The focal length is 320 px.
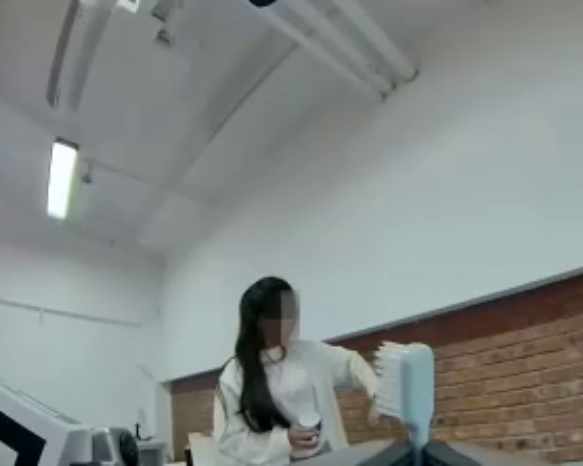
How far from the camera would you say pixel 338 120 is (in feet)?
7.161

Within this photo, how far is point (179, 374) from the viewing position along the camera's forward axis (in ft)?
10.844

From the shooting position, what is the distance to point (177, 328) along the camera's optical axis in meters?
3.650

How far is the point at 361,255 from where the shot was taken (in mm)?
1570

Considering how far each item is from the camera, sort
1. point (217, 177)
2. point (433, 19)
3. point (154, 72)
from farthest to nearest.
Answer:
1. point (217, 177)
2. point (154, 72)
3. point (433, 19)

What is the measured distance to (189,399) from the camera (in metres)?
3.210

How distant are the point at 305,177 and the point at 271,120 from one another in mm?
673

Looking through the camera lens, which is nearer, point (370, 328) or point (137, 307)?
point (370, 328)

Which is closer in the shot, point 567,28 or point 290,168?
point 567,28

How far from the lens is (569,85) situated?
0.912 m

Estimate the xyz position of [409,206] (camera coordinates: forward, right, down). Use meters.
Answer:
(1.408, 0.535, -0.132)

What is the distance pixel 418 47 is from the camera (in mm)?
1798

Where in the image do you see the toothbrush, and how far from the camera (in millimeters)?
(414,387), 90 millimeters

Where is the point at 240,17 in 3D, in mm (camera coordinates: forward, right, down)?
(2014, -416, -1375)

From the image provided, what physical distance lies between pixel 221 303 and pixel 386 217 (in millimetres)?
1790

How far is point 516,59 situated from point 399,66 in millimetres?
650

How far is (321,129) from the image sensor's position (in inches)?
91.78

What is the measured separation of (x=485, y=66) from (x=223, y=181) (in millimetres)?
2606
